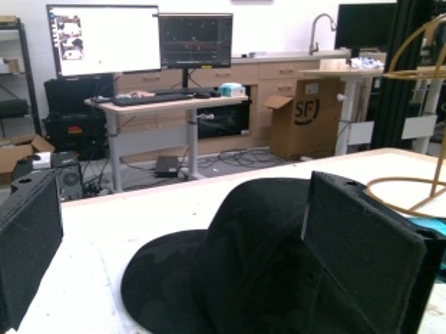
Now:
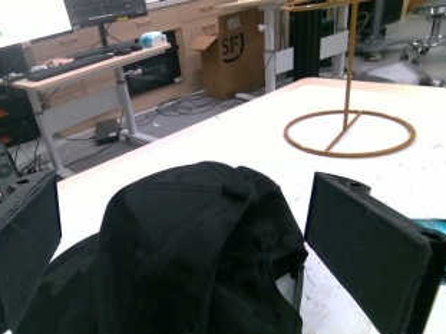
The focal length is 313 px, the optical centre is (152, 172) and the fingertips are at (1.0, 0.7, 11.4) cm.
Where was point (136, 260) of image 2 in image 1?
[261, 230]
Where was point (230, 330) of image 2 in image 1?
[327, 306]
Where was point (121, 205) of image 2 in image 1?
[248, 190]
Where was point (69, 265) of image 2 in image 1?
[168, 246]
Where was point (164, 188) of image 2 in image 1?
[284, 184]
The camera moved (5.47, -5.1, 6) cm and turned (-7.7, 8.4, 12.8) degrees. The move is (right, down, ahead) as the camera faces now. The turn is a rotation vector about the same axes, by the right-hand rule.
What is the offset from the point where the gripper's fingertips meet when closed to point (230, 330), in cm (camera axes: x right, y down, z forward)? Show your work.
Match in image 1: (327, 306)
Lens distortion: small
With the camera's turn undone = (327, 306) rotated by (7.7, -8.4, -12.8) degrees = (284, 219)
Shift in y = 219 - 330 = -111 px
Pixels from centre = 219 - 172 = 47 px
Depth = (focal length · move down - pixels from centre · move ahead) / shift = (313 · (-5.1) - 47 · 6) / (-111) = (-1596.3 - 282) / (-111) = -1878.3 / (-111) = 16.9 cm
Right of the camera = (x - centre x) · depth / focal length = (230 - 152) · 16.9 / 313 = 4.2 cm
Down from the camera = (y - centre y) · depth / focal length = (330 - 172) · 16.9 / 313 = 8.5 cm
From the fingertips = (right, down, depth) - fingertips = (4.2, 8.5, 16.9) - (1.0, 0.7, 11.4) = (3.2, 7.8, 5.5) cm
Is that point where the fingertips would close? no
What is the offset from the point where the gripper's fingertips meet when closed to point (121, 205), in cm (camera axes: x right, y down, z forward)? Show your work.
Match in image 1: (248, 190)
Lens distortion: small
With the camera's turn undone = (248, 190) rotated by (7.7, -8.4, -12.8) degrees = (197, 132)
Shift in x = 197 - 121 = 76 px
Pixels from centre = 197 - 152 = 45 px
Depth = (focal length · move right - pixels from centre · move ahead) / shift = (313 · 5.47 - 45 · 6) / 76 = (1712.11 - 270) / 76 = 1442.11 / 76 = 19.0 cm
Right of the camera = (x - centre x) · depth / focal length = (121 - 152) · 19.0 / 313 = -1.9 cm
Down from the camera = (y - centre y) · depth / focal length = (205 - 172) · 19.0 / 313 = 2.0 cm
From the fingertips = (right, down, depth) - fingertips = (-1.9, 2.0, 19.0) - (1.0, 0.7, 11.4) = (-2.9, 1.3, 7.6) cm
Is that point where the fingertips would close? no
